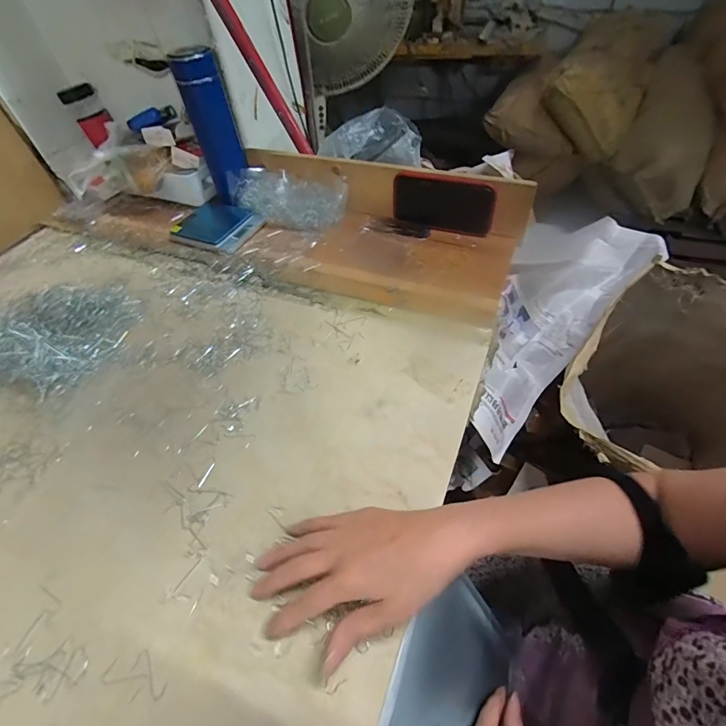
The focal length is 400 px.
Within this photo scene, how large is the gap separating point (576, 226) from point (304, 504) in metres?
1.86

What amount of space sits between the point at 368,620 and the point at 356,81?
3.685ft

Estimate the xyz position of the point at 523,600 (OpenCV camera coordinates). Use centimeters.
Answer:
(17.5, 25.9, 43.2)

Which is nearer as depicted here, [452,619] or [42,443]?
[452,619]

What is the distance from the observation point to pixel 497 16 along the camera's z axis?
1.42 m

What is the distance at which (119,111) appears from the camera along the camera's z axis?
0.70m

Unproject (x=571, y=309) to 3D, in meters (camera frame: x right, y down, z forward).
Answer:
(0.378, -0.098, 0.708)

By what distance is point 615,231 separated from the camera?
705 millimetres

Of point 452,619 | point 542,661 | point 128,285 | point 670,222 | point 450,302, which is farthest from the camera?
point 670,222

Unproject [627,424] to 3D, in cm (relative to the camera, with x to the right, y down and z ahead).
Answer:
(64.2, 14.8, 94.8)

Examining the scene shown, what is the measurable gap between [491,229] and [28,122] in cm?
76.6

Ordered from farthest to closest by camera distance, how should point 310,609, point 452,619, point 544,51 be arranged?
point 544,51 → point 452,619 → point 310,609

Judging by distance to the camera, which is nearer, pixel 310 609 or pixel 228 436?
pixel 310 609

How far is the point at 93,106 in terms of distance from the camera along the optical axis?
703mm

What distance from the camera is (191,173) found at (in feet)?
2.17

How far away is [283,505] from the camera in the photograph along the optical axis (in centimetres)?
36.8

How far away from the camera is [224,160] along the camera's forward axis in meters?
0.64

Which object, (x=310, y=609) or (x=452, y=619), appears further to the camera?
(x=452, y=619)

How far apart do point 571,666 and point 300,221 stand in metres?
0.64

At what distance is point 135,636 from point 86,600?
0.184 ft

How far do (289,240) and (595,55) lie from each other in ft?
3.91

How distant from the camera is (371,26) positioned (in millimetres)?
825

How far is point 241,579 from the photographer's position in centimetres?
33.2
